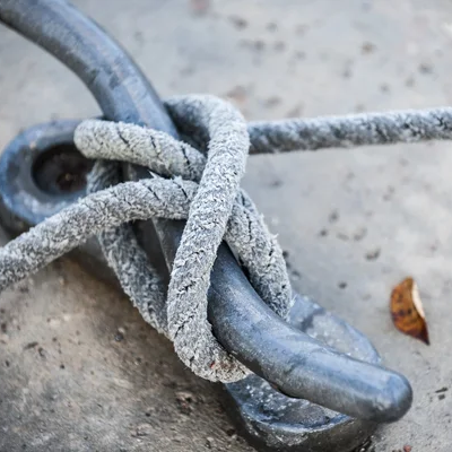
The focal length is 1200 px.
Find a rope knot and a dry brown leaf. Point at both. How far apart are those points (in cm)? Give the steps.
Rope knot: pixel (203, 225), depth ≈ 60.2 cm
Dry brown leaf: pixel (408, 310), depth ≈ 72.2 cm
Gap across the image ≈ 12.6 cm
Depth gap = 72.2 - 60.2 = 12.0 cm
Straight-line distance = √(gap across the image² + depth gap²) = √(12.6² + 12.0²) = 17.4 cm
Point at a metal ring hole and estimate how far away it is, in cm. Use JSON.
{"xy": [61, 170], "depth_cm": 76.0}
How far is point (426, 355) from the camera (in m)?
0.70
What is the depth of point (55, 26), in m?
0.70
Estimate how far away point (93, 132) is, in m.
0.68
